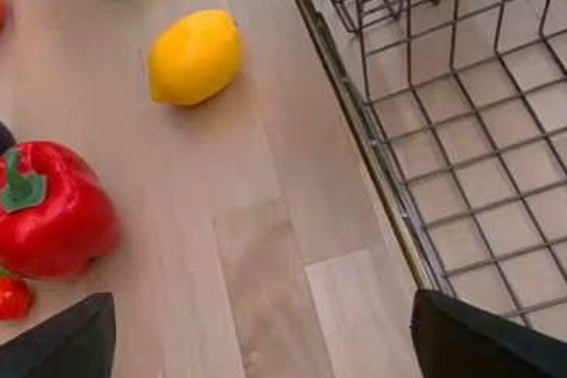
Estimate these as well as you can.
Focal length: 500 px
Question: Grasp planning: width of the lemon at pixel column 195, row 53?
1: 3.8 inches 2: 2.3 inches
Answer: 2: 2.3 inches

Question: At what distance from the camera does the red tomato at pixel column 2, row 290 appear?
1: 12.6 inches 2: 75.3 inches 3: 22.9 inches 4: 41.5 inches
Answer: 1: 12.6 inches

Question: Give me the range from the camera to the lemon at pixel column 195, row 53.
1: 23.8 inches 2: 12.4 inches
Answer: 2: 12.4 inches

